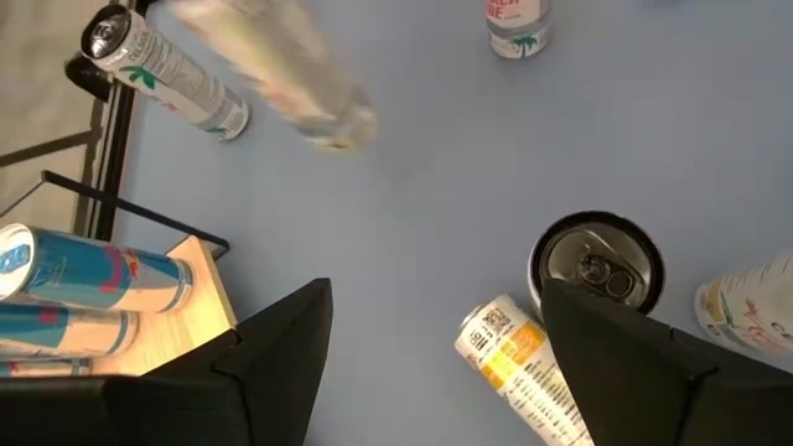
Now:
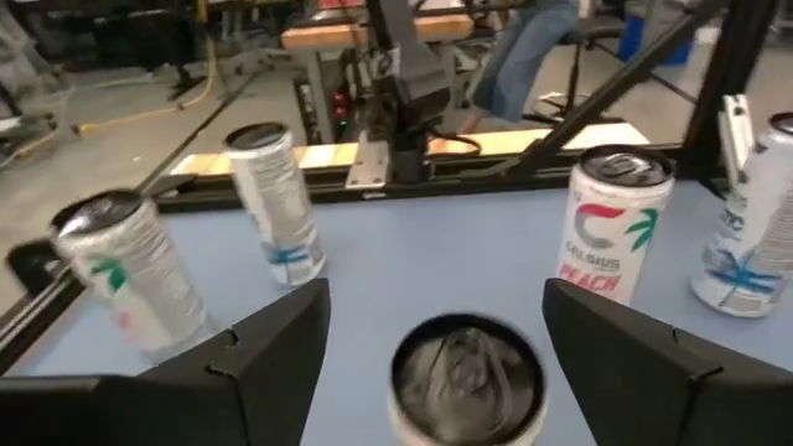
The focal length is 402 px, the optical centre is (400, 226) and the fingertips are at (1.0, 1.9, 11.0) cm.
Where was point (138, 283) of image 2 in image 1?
[164, 79]
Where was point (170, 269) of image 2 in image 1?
[180, 62]
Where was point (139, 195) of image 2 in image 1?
[124, 8]
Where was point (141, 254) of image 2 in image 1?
[154, 58]
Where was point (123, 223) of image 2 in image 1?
[128, 37]
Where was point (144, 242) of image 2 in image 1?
[150, 47]
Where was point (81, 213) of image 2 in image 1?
[95, 38]
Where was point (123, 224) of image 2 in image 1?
[129, 38]
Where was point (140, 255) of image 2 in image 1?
[154, 59]
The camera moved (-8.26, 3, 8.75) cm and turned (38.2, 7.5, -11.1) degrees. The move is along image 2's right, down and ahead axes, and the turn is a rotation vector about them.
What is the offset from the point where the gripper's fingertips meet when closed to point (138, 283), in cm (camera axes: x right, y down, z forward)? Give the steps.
Same point in image 1: (164, 79)
Lens distortion: small
Without the rotation = (164, 79) rotated by (-38.2, -7.5, 11.1) degrees = (109, 305)
Shift in x = 109 - 138 = -29 px
Pixels from centre = 109 - 400 = -291 px
Depth = (focal length * move right - pixels from centre * move ahead) / shift = (402 * (-8.26) - (-291) * 8.75) / (-29) = (-3320.52 - (-2546.25)) / (-29) = -774.27 / (-29) = 26.7 cm
Right of the camera: about -17.6 cm
Down from the camera: about 3.8 cm
From the fingertips = (right, down, depth) - fingertips = (-17.6, 3.8, 26.7) - (1.0, 1.9, 11.0) = (-18.6, 1.9, 15.7) cm
Between the fingers? no
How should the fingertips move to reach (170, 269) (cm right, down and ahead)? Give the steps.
Same point in image 1: (180, 62)
Lens distortion: small
Without the rotation = (180, 62) rotated by (-38.2, -7.5, 11.1) degrees = (135, 293)
Shift in x = 135 - 170 = -35 px
Pixels from centre = 135 - 400 = -265 px
Depth = (focal length * move right - pixels from centre * move ahead) / shift = (402 * (-8.26) - (-265) * 8.75) / (-35) = (-3320.52 - (-2318.75)) / (-35) = -1001.77 / (-35) = 28.6 cm
Right of the camera = (x - centre x) * depth / focal length = (170 - 400) * 28.6 / 402 = -16.4 cm
Down from the camera = (y - centre y) * depth / focal length = (269 - 226) * 28.6 / 402 = 3.1 cm
From the fingertips = (right, down, depth) - fingertips = (-16.4, 3.1, 28.6) - (1.0, 1.9, 11.0) = (-17.4, 1.2, 17.6) cm
Between the fingers? no
